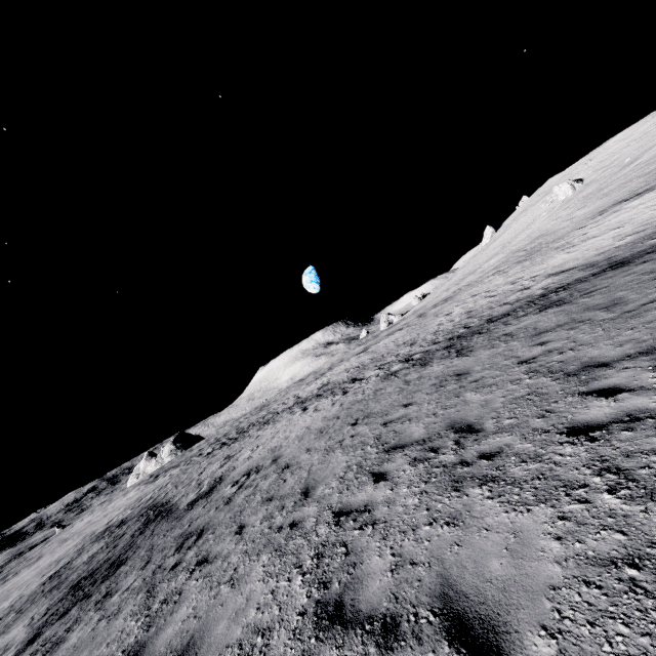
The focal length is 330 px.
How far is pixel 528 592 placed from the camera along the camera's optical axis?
283cm

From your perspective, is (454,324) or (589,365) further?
(454,324)

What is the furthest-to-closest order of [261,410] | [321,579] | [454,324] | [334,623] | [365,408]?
[261,410] → [454,324] → [365,408] → [321,579] → [334,623]

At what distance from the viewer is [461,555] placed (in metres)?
3.62

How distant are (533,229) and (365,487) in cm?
5222

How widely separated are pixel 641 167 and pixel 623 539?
43562 millimetres

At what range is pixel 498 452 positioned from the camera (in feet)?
16.7

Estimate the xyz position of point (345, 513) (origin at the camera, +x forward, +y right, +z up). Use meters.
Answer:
(5.98, 0.33, -3.37)

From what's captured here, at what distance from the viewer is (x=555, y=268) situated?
1981 centimetres

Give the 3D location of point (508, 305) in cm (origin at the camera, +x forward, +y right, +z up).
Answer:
(1739, 959, 117)

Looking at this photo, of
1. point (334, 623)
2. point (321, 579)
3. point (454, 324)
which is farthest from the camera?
point (454, 324)

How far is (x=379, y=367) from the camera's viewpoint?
2339cm

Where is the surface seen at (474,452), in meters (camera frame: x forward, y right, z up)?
(5.50, 2.45, -2.09)

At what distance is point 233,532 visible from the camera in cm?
827

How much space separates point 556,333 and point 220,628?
32.2ft

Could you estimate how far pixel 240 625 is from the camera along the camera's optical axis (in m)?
4.59

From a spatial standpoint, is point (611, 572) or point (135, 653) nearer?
point (611, 572)

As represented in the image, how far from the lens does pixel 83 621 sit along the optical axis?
8172 mm

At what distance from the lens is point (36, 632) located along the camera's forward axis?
30.9 ft

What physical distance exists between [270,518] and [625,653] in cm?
700

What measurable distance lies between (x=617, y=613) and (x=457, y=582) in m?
1.34

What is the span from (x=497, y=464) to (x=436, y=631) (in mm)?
2503

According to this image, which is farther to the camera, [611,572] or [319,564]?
[319,564]
